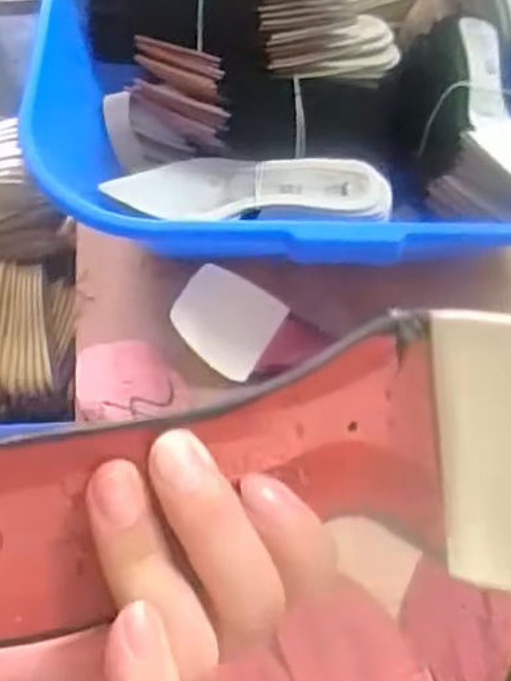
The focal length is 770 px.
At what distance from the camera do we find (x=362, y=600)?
1.907 ft

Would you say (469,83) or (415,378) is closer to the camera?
(415,378)

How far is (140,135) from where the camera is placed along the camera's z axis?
2.368 ft

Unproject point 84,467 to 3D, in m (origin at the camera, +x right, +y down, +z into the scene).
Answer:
(-0.043, 0.031, 0.195)

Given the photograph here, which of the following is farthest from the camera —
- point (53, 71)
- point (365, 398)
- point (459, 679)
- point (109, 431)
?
point (53, 71)

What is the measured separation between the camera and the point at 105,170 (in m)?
0.680

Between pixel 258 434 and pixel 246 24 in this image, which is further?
pixel 246 24

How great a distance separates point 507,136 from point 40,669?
1.762 feet

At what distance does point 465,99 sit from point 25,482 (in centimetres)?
55.4

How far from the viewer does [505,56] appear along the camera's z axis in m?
0.703

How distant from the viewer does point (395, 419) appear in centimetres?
24.4

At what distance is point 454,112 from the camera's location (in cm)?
64.5

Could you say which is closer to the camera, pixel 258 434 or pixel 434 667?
pixel 258 434

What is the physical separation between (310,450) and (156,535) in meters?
0.052

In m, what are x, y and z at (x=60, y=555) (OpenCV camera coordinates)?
(-0.050, 0.054, 0.202)

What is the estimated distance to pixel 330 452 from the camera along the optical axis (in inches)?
8.89

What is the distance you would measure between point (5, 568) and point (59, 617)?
18 millimetres

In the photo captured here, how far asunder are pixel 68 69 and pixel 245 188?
0.223 metres

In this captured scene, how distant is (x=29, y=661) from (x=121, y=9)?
62.8cm

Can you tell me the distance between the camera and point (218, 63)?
651 mm

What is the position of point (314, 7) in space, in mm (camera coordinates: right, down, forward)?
(55, -305, 670)

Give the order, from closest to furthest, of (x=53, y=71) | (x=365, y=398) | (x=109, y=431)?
(x=109, y=431)
(x=365, y=398)
(x=53, y=71)

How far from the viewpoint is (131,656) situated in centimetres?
17.8
